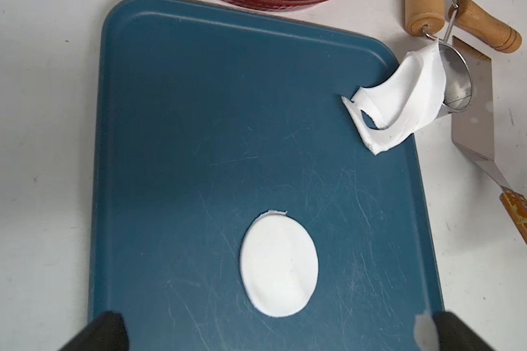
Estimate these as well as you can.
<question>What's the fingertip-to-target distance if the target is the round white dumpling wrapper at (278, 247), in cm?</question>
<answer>Around 14.3 cm to the round white dumpling wrapper at (278, 247).</answer>
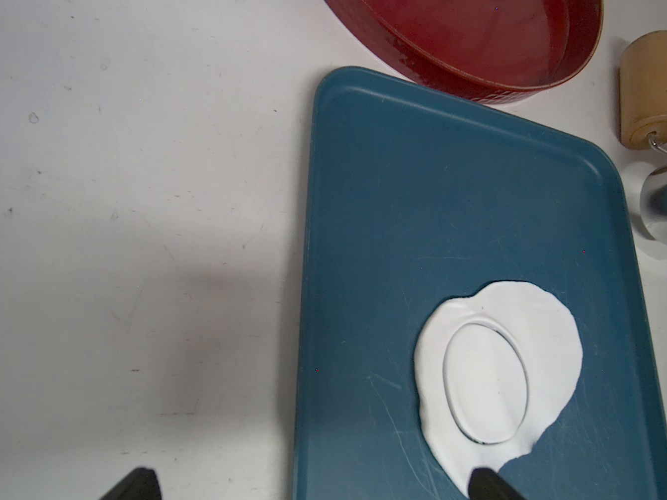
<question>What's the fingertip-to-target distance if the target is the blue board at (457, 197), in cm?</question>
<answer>Around 20.0 cm to the blue board at (457, 197).</answer>
